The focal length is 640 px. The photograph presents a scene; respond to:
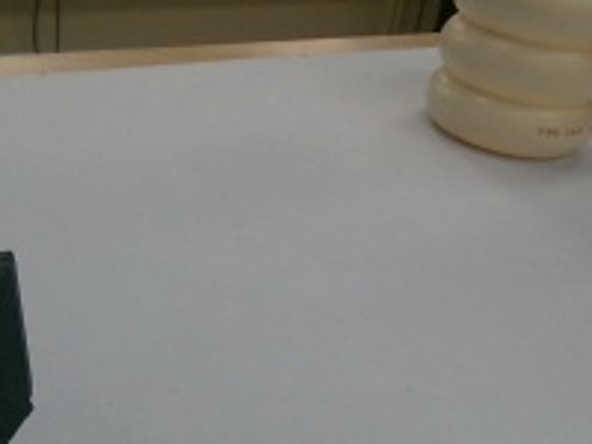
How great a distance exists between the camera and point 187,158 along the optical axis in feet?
1.075

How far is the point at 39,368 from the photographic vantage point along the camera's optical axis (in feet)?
0.626

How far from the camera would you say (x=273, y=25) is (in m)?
1.793

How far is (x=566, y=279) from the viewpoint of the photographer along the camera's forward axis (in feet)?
0.919

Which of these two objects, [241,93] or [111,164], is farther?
[241,93]

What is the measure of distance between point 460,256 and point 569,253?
0.057 meters

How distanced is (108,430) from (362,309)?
0.104 meters

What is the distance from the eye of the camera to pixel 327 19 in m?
1.876

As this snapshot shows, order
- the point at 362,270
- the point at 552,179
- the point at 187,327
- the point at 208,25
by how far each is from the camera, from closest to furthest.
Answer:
the point at 187,327, the point at 362,270, the point at 552,179, the point at 208,25

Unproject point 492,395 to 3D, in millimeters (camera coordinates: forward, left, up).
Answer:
(209, -64, -57)

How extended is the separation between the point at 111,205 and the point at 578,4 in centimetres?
25.5

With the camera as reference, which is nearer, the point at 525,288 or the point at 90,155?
the point at 525,288

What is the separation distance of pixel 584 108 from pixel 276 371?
266 millimetres

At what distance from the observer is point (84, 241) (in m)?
0.252

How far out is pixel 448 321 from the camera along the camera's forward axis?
9.49 inches

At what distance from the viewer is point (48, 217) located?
26.2 centimetres

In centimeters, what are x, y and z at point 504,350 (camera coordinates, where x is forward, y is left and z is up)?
(23.1, -7.5, -4.7)

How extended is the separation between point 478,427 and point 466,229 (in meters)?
0.127

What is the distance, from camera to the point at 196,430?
17.9 cm

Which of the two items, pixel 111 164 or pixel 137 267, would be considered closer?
pixel 137 267

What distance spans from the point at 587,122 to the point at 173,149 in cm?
23.8

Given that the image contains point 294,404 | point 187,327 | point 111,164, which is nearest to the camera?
point 294,404

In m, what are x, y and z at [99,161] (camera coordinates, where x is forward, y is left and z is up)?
(0.311, 0.096, 0.029)
